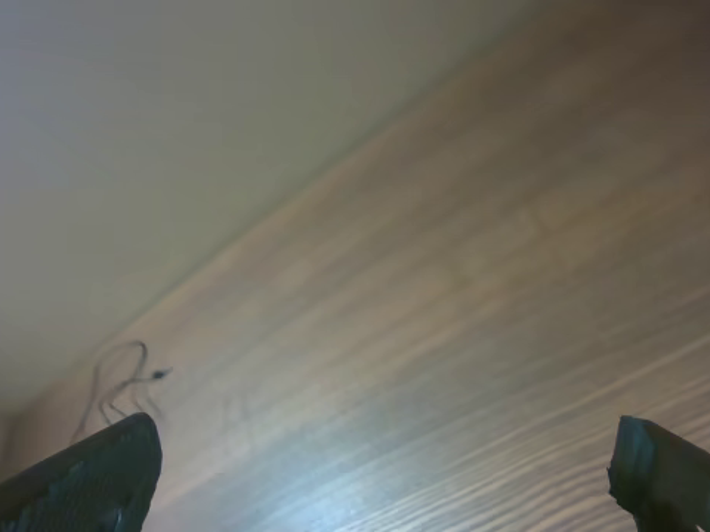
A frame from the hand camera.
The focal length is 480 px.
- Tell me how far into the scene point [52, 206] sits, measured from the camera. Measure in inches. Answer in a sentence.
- In camera coordinates, point [52, 206] has a depth of 29.3 inches.
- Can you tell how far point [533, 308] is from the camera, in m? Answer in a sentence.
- The camera sees point [533, 308] at a depth of 0.468 meters.
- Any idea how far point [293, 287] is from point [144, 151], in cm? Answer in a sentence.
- A straight line from point [293, 287] to point [144, 151] would be 29.0 centimeters long.
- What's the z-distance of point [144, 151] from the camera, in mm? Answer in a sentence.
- Point [144, 151] sits 711 millimeters from the camera.
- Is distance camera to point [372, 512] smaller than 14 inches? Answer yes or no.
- No.
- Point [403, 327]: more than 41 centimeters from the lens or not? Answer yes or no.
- Yes.
